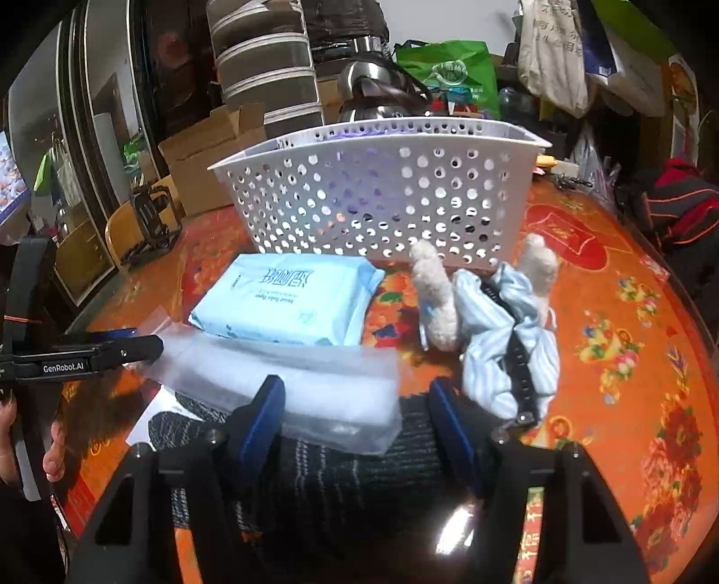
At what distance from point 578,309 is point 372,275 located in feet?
0.598

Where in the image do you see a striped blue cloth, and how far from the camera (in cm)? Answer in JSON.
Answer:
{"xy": [503, 339], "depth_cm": 11.9}

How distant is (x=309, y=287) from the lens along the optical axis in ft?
0.633

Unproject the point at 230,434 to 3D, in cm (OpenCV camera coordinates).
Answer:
(-3.9, 4.0, 7.4)

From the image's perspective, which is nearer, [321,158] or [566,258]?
[321,158]

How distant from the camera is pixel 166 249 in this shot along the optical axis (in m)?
0.391

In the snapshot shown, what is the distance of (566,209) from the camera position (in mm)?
318

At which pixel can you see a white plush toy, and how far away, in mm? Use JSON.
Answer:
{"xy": [436, 296], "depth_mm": 143}

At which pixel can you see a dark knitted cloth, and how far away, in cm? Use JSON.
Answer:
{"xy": [350, 467], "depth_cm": 9.9}

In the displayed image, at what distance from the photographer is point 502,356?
0.387ft

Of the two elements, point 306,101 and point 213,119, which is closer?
point 213,119

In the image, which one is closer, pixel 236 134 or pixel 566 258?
pixel 566 258

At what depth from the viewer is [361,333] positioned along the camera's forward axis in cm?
18.3

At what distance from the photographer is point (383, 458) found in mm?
100

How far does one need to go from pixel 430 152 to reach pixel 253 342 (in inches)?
6.89

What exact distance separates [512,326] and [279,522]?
14.1cm

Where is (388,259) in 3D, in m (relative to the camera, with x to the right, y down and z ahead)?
(0.029, -0.043, 0.241)

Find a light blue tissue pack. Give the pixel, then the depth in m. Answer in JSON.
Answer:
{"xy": [287, 296], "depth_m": 0.190}

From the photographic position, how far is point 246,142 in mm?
427

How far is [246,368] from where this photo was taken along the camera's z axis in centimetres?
14.4

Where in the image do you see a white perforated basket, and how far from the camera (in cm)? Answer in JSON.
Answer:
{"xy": [382, 193], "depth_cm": 19.0}

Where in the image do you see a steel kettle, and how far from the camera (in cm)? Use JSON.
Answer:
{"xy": [373, 94], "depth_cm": 34.0}

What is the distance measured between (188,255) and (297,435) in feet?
1.215
